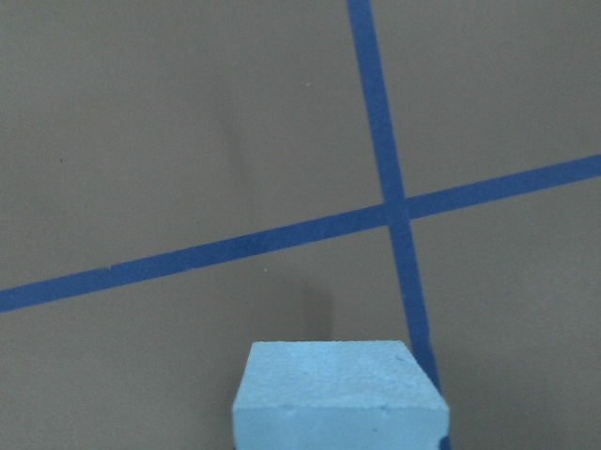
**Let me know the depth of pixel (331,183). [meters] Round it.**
0.20 meters

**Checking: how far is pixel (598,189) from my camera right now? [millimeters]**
201 millimeters

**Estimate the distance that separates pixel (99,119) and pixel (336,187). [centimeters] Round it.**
11 centimeters

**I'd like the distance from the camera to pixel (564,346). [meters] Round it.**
0.21 meters

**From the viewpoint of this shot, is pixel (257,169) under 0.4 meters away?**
yep

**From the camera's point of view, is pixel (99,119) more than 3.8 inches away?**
yep

